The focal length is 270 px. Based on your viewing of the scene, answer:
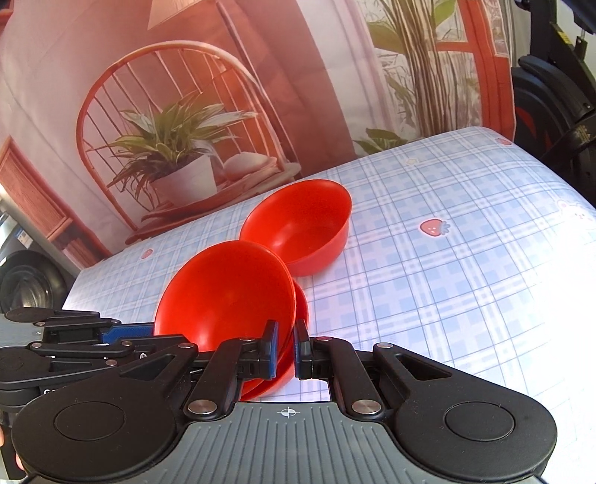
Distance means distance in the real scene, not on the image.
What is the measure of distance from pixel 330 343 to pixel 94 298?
1.736ft

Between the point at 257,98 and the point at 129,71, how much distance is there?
23.7 cm

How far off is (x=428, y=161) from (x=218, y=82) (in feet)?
1.138

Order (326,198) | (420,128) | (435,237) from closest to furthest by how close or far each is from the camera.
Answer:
(435,237) < (326,198) < (420,128)

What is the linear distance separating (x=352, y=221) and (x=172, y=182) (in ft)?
1.284

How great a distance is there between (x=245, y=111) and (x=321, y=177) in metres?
0.187

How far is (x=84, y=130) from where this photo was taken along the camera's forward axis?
0.406 meters

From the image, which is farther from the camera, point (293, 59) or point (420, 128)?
point (420, 128)

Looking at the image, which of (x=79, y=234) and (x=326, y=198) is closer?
(x=326, y=198)

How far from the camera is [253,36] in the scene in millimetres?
329

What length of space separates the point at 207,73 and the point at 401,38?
1.074 ft

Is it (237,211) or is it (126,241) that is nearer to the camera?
(237,211)

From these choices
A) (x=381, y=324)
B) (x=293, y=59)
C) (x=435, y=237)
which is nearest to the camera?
(x=381, y=324)

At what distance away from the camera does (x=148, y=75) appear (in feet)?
1.158

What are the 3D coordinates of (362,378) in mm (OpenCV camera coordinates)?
(21, 32, 69)

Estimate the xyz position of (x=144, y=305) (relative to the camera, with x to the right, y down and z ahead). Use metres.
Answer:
(-0.202, 0.066, 0.364)

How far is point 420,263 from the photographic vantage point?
231 mm

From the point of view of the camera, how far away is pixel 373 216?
29.3 cm

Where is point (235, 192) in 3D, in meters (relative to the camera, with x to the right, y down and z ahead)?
(-0.099, -0.136, 0.549)

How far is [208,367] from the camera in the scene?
7.5cm

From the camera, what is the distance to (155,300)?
36.0cm

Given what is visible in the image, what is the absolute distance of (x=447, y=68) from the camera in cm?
34.2

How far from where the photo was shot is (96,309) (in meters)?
0.421
